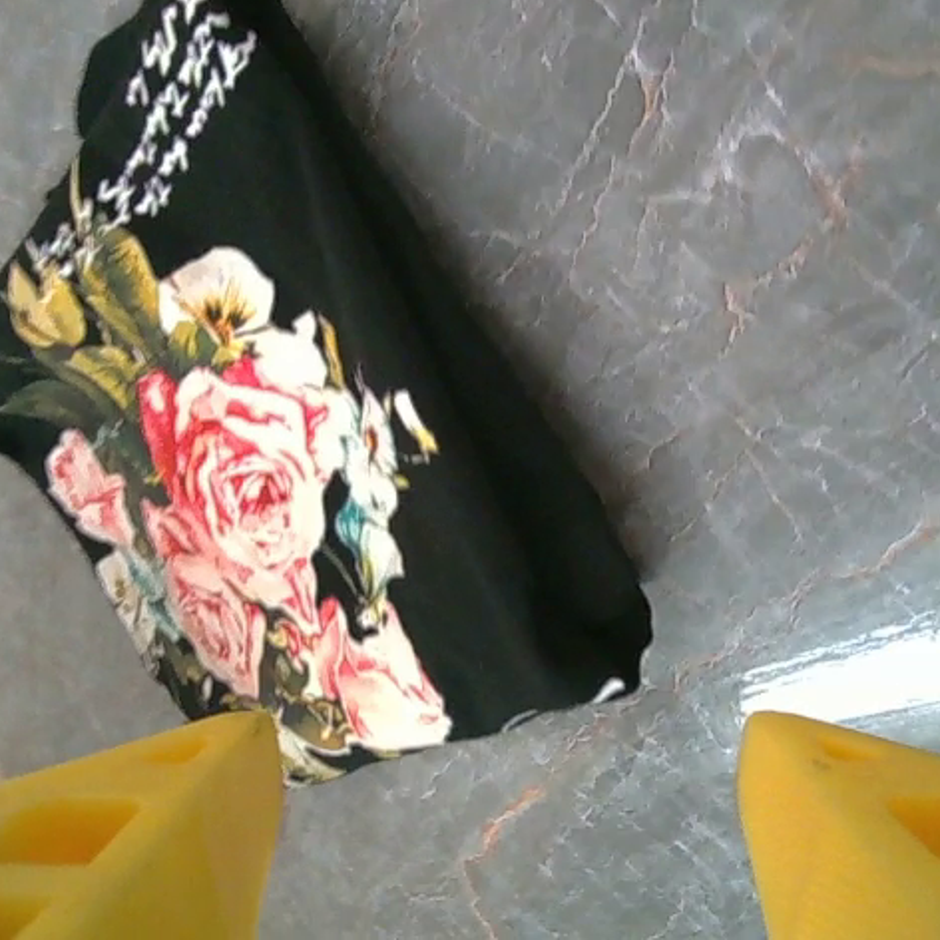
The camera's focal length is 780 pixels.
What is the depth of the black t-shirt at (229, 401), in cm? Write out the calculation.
Real size ≈ 20.3 cm
Endpoints: (75, 159), (444, 739)
Apparent size = √((444 − 75)² + (739 − 159)²) = 687 px
Depth = focal length × real size / apparent size = 780 × 20.3 / 687 = 23.0 cm
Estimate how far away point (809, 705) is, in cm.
21.0
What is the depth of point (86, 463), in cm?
29.4
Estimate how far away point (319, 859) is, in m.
0.39
